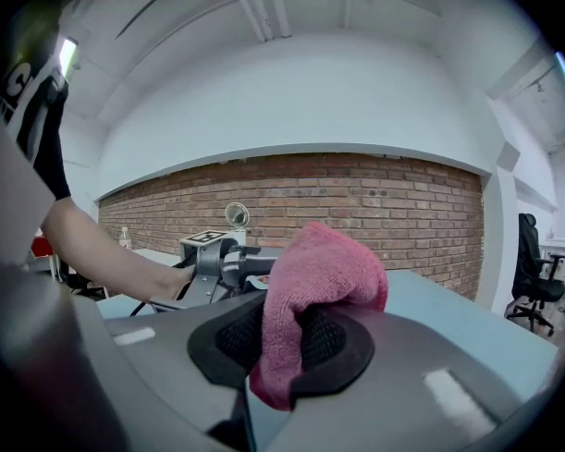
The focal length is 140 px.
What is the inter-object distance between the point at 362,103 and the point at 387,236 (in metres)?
0.779

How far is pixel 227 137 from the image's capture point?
72.9 centimetres

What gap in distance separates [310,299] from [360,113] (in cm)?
93.2

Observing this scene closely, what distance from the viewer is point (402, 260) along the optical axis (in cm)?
64.8

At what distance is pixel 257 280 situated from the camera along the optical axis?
23.31 inches

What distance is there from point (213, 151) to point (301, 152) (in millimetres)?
540

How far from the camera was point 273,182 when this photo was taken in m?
0.809

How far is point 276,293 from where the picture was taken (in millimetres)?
82

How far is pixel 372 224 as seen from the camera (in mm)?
693

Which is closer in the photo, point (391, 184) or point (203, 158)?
point (391, 184)

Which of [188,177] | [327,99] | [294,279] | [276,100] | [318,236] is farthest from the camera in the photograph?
[188,177]

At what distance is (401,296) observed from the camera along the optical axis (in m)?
0.381

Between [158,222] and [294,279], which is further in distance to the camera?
[158,222]

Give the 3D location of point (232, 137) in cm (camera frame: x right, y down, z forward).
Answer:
(-29.9, -52.8, 72.3)

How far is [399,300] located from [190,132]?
1495 mm

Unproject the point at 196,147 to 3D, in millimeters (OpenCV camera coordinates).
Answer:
(-580, -526, 778)

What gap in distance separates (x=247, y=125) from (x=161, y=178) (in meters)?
0.987

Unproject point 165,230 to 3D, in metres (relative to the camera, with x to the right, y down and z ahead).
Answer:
(-0.991, 0.043, 0.992)

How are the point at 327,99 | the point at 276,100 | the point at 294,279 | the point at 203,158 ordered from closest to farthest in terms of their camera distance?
the point at 294,279 → the point at 327,99 → the point at 276,100 → the point at 203,158

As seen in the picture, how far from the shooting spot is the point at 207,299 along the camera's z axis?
123 mm

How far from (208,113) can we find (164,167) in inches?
20.93

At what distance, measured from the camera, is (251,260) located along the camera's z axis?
0.551 ft

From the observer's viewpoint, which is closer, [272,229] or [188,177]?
[272,229]
